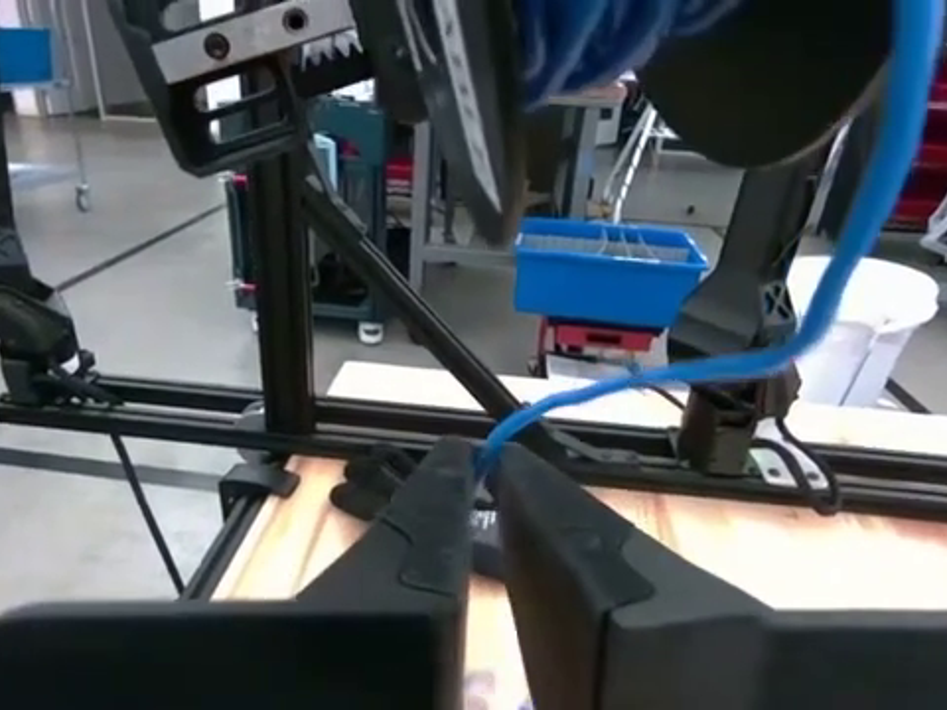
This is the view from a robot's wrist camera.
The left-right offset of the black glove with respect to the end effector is 5 centimetres to the left.
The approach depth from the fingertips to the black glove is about 34 centimetres.
